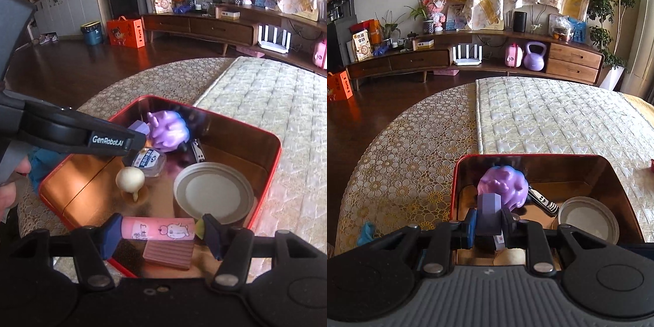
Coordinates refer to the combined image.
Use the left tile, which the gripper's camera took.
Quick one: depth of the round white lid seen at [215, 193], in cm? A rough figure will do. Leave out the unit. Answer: 20
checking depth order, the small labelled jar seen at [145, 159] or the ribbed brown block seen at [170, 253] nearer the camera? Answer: ribbed brown block
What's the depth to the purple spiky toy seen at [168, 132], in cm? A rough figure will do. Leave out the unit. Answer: 24
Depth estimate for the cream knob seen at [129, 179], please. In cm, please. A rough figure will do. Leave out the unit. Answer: 22
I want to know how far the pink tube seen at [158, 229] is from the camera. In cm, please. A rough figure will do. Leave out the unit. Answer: 13
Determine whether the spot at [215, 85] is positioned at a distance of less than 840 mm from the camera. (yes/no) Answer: Yes
